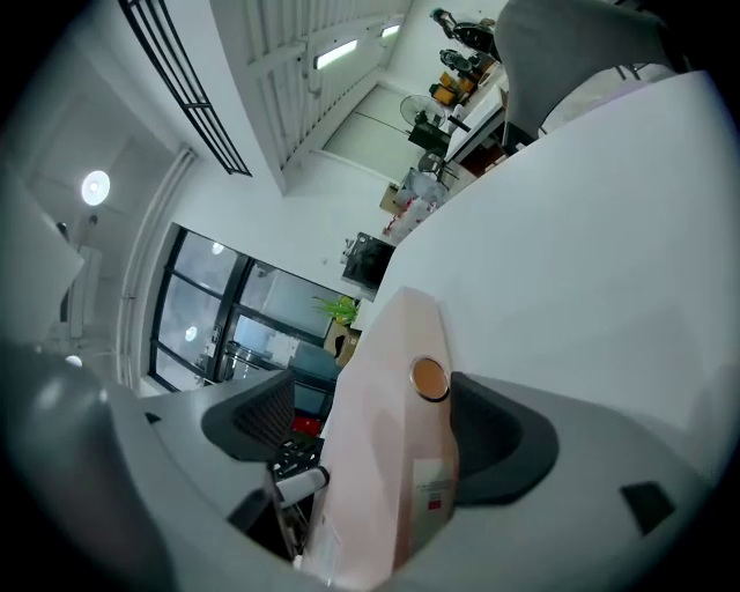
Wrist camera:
Camera distance of the spot at x=260, y=161, in meters?
1.77
distance camera the spot at x=317, y=171
I need it in meters.
2.82
For this image, is the camera closer to the spot at x=399, y=237 or not, when compared with the spot at x=369, y=182?
yes
Which object, the spot at x=396, y=207 or the spot at x=525, y=378, has more distance to the camera?
spot at x=396, y=207
